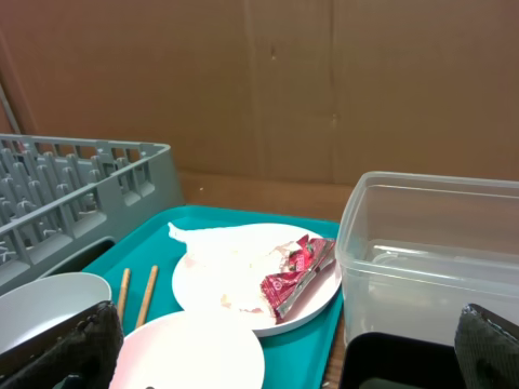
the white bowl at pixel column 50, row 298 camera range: 346 mm
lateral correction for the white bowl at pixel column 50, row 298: left
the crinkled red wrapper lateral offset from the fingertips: left: 8 mm
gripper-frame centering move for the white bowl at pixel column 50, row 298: left: 237 mm / down: 168 mm
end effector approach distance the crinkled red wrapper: 197 mm
